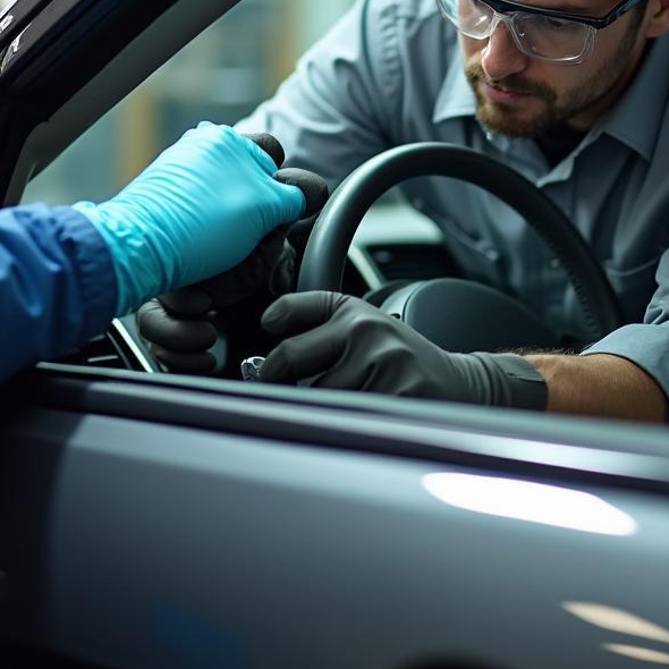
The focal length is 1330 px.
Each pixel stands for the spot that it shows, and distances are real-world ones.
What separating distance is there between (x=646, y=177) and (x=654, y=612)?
53.0 inches

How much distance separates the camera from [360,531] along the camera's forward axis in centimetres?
87

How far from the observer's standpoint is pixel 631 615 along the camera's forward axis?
77 cm

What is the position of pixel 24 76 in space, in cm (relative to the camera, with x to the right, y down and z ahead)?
(-30, -25, 128)

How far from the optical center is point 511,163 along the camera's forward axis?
220cm

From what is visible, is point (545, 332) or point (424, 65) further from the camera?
point (424, 65)

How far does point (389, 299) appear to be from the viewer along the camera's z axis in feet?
5.43

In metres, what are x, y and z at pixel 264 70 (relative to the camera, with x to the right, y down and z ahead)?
(-0.36, -1.37, 6.86)

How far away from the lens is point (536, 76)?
6.30ft

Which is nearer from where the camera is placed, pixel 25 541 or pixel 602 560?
pixel 602 560

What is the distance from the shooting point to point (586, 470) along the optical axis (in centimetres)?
82

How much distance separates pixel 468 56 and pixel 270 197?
0.74 metres

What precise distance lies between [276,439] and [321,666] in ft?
0.58

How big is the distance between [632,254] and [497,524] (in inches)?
49.6

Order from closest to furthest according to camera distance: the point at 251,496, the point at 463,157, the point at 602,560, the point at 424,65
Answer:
1. the point at 602,560
2. the point at 251,496
3. the point at 463,157
4. the point at 424,65

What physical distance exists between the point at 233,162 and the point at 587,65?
737 mm

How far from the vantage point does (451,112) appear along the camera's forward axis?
2178mm

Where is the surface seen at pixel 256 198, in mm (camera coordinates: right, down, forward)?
(-80, -140, 1369)

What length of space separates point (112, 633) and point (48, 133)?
59 cm

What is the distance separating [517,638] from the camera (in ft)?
2.61

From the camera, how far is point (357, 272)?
1.95m

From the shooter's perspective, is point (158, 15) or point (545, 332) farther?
point (545, 332)

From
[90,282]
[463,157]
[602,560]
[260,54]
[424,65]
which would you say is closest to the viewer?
[602,560]
